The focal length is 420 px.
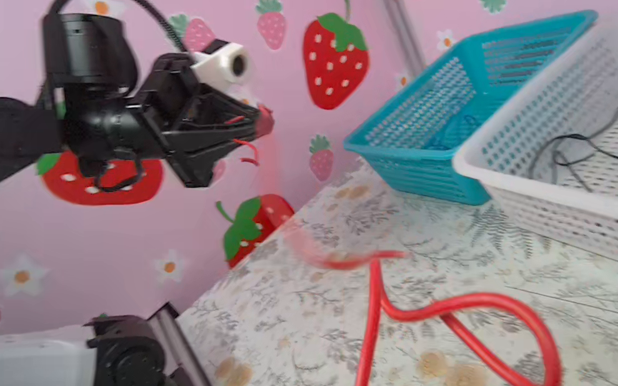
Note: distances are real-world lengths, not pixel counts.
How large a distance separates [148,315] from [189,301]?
0.07 metres

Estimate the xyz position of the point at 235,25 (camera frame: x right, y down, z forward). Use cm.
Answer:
(-12.9, -28.8, 79.5)

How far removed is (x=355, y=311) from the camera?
1.678ft

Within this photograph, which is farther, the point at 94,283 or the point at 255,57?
the point at 255,57

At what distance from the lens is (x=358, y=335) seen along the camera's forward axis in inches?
18.72

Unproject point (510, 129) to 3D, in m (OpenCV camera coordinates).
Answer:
(0.235, -0.069, 0.464)

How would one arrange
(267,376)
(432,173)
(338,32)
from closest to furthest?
(267,376), (432,173), (338,32)

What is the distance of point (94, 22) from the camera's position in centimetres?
41.3

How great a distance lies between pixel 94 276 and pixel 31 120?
1.365 ft

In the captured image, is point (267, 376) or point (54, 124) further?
point (267, 376)

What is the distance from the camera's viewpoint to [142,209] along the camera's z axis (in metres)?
0.77

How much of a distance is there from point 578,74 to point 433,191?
23.2cm

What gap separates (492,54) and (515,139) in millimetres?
332

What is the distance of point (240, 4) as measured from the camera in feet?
2.60

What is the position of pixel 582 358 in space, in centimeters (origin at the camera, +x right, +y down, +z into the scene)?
(22.3, 12.6, 31.7)

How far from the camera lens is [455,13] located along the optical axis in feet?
2.72

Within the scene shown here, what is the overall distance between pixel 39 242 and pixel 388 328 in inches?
22.22

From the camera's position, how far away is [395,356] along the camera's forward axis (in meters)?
0.42

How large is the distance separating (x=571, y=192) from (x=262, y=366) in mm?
395

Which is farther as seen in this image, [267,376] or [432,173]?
[432,173]

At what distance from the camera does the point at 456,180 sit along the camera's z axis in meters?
0.51

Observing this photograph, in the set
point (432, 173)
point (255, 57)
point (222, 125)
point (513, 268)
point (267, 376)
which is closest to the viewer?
point (222, 125)

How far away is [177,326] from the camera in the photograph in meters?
0.72
